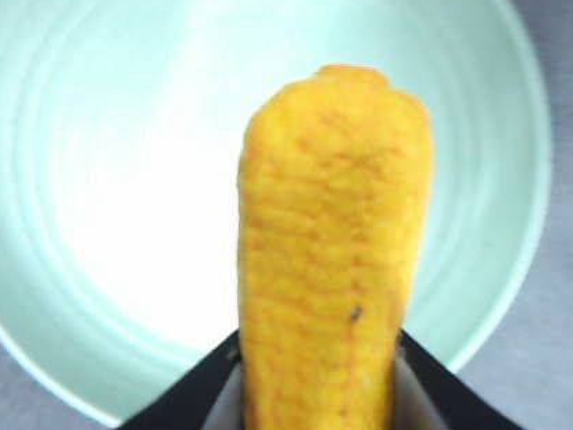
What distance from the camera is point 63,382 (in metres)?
0.224

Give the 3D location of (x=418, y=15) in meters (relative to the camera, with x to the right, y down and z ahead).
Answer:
(0.046, -0.069, 0.216)

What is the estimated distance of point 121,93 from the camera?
219 millimetres

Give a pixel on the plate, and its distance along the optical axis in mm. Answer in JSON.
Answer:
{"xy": [45, 172], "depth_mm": 221}

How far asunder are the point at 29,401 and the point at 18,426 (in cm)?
1.2

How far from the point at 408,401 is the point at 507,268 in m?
0.139

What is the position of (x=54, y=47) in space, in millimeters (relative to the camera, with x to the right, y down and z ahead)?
(-74, -54, 206)

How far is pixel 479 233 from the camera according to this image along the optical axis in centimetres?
23.8

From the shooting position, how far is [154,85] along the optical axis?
220 millimetres

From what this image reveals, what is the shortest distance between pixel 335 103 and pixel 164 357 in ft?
0.554

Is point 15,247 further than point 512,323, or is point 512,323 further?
point 512,323

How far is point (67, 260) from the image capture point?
0.757 feet

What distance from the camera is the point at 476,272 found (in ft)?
0.775

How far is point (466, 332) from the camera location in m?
0.232

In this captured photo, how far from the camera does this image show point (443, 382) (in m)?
0.104

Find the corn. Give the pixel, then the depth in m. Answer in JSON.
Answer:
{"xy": [326, 297], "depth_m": 0.103}

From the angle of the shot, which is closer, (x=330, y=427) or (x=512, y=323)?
(x=330, y=427)

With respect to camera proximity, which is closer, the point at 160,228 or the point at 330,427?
the point at 330,427

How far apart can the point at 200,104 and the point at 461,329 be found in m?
0.127
